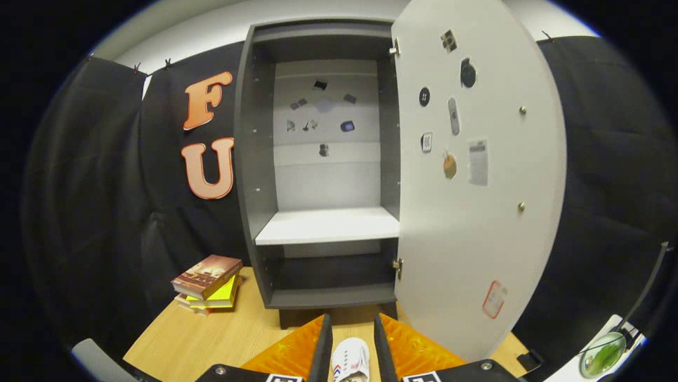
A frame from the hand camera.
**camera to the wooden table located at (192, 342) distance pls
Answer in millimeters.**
Somewhere near 439 mm.

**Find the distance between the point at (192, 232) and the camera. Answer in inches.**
I'd estimate 39.8 in.

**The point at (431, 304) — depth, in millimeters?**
The point at (431, 304) sits about 342 mm away.

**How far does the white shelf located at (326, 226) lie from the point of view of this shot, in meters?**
0.559 m from the camera.

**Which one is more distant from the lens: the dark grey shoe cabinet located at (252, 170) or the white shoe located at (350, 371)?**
The dark grey shoe cabinet, I'd say.

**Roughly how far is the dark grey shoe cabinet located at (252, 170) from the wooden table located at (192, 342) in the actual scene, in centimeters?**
That's roughly 62.0 cm.

